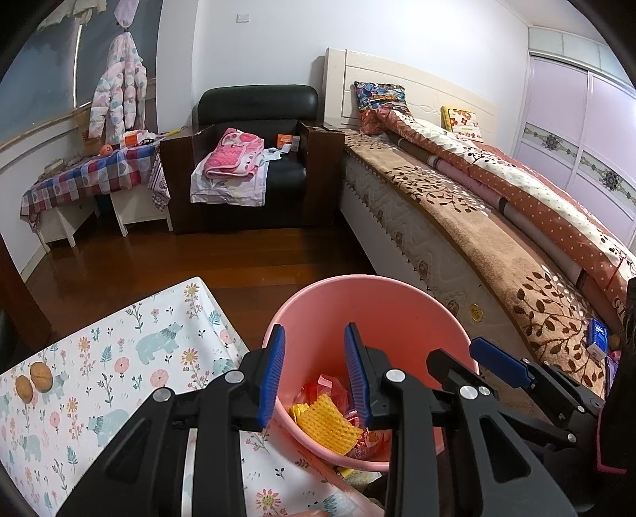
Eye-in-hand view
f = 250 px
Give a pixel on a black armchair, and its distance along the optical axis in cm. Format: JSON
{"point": [258, 159], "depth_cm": 108.2}
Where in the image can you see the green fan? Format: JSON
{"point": null}
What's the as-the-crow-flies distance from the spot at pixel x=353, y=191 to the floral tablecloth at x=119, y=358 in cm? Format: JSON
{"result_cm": 110.7}
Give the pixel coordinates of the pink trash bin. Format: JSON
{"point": [369, 302]}
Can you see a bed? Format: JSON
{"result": true}
